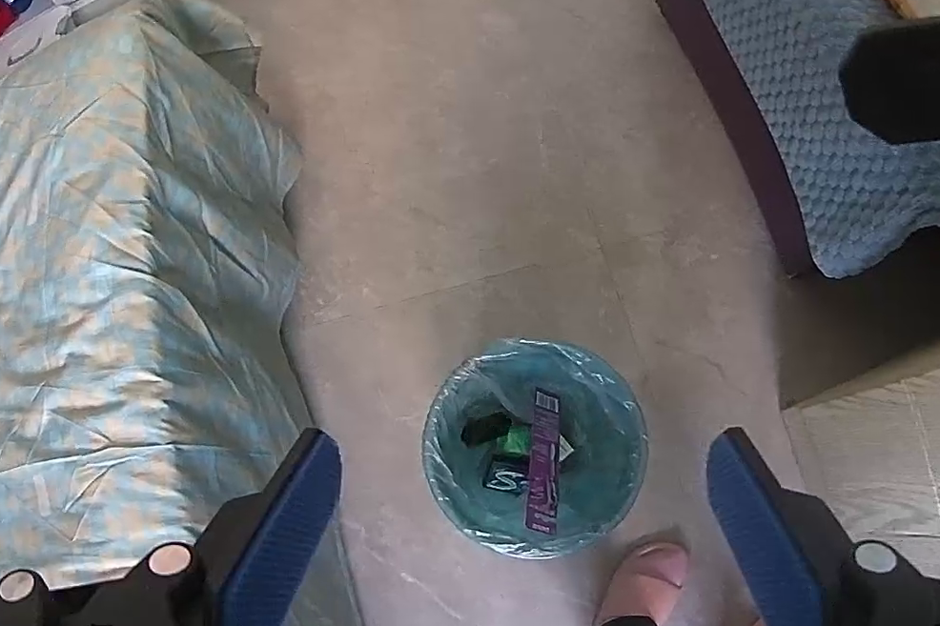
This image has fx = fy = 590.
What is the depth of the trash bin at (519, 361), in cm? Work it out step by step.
Physical size ≈ 23.7 cm
Opposite edges: (521, 556), (548, 342)
Size in the image = √((548 − 521)² + (556 − 342)²) = 216 px
Depth = focal length × physical size / size in the image = 590 × 23.7 / 216 = 64.7 cm
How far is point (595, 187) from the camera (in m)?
1.007
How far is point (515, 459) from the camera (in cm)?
81.3
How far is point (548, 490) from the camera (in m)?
0.685
